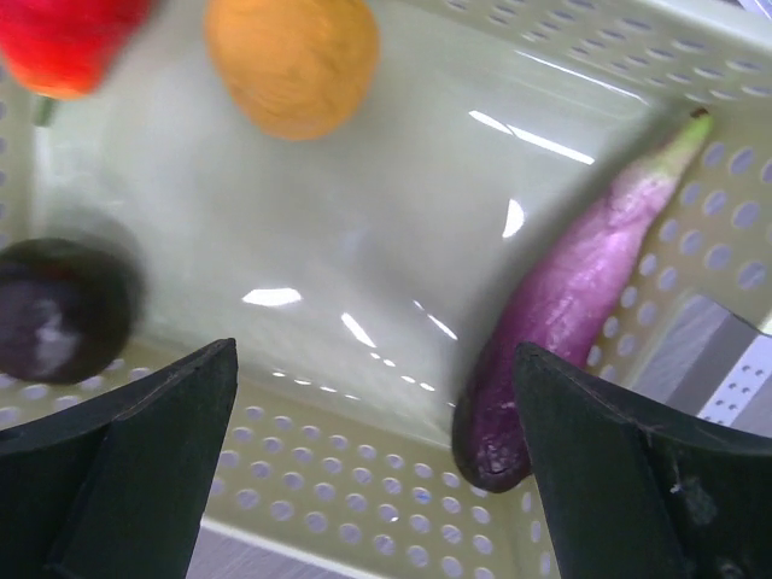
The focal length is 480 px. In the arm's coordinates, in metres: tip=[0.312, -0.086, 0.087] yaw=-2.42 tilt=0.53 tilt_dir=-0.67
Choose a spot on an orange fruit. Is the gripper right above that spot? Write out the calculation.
Orange fruit: at (296, 60)
Spot straight below the gripper: (392, 276)
Gap right in the picture ≈ -0.026 m
Gap up in the picture ≈ 0.085 m
Picture right, in the arm's axes = (cos(yaw), sin(yaw)) = (cos(-2.42), sin(-2.42)) = (-0.751, -0.661)
Picture up, in the arm's axes = (-sin(yaw), cos(yaw)) = (0.661, -0.751)
Move = gap right × picture right + gap up × picture up = -0.026 × (-0.751, -0.661) + 0.085 × (0.661, -0.751) = (0.076, -0.047) m
Goal = tip + move = (0.312, -0.086) + (0.076, -0.047) = (0.388, -0.133) m
Distance to move = √(0.076² + (-0.047)²) = 0.089 m
Lined up (within 0.02 m)? 0.089 ≥ 0.02, so no
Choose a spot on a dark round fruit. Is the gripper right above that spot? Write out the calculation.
Dark round fruit: at (68, 300)
Spot straight below the gripper: (392, 276)
Gap right in the picture ≈ -0.126 m
Gap up in the picture ≈ 0.002 m
Picture right, in the arm's axes = (cos(yaw), sin(yaw)) = (cos(-2.42), sin(-2.42)) = (-0.751, -0.661)
Picture up, in the arm's axes = (-sin(yaw), cos(yaw)) = (0.661, -0.751)
Move = gap right × picture right + gap up × picture up = -0.126 × (-0.751, -0.661) + 0.002 × (0.661, -0.751) = (0.096, 0.082) m
Goal = tip + move = (0.312, -0.086) + (0.096, 0.082) = (0.408, -0.004) m
Distance to move = √(0.096² + 0.082²) = 0.126 m
Lined up (within 0.02 m)? 0.126 ≥ 0.02, so no
